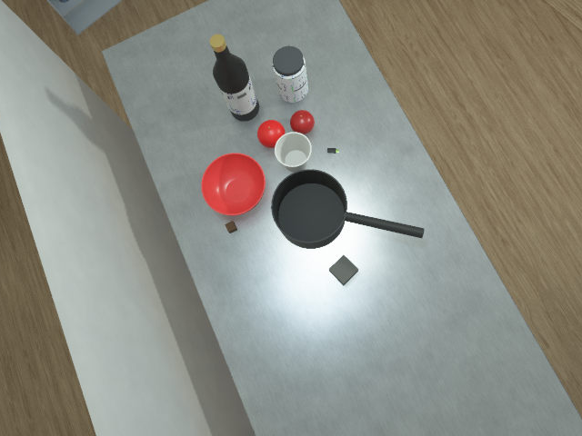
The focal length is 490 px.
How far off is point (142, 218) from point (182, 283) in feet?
0.793

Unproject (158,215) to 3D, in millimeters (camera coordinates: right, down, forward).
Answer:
(-431, -8, 1587)

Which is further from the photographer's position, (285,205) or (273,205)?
(285,205)

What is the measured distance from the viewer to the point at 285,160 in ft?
3.999

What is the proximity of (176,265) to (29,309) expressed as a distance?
36.92 inches

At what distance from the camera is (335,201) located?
118.3 centimetres

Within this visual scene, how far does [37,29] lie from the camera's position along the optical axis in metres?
2.360

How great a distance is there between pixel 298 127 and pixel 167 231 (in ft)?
2.147

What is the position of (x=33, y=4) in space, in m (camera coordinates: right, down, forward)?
(-1.277, -1.057, 2.396)

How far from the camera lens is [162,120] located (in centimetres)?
128.1

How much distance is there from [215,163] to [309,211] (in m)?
0.254

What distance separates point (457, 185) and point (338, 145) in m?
0.948

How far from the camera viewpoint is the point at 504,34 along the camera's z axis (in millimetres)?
2118

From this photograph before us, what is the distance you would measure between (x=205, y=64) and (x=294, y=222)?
0.499m

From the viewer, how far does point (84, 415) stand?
1919 mm

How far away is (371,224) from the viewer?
3.484ft

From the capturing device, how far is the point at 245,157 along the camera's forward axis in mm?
1176

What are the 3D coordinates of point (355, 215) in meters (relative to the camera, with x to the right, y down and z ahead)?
(0.140, -0.005, 1.074)

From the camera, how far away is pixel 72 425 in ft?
6.279
